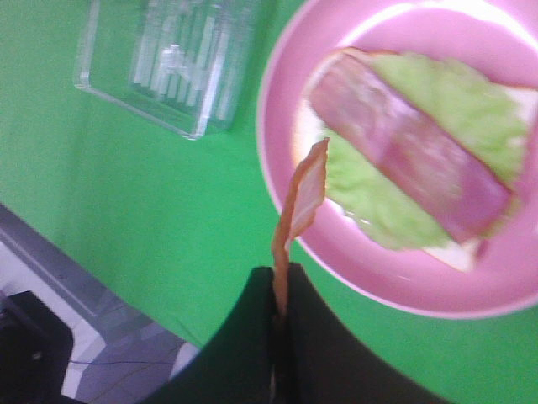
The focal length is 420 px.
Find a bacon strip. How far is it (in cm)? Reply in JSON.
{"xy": [455, 187], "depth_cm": 23.7}
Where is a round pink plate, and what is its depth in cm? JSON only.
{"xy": [492, 35], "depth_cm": 24.5}
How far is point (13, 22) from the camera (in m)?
0.47
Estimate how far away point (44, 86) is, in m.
0.46
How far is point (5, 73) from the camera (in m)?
0.49
